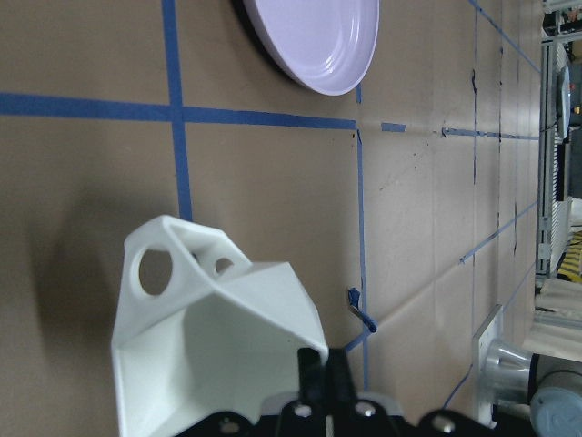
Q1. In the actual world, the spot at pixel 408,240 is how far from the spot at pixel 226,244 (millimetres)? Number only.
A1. 383

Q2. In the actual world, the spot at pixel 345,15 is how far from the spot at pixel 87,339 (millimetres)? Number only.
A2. 357

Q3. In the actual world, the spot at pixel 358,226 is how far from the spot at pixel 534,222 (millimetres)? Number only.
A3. 1384

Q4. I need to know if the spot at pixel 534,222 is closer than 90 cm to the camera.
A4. no

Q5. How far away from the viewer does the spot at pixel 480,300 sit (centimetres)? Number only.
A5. 94.5

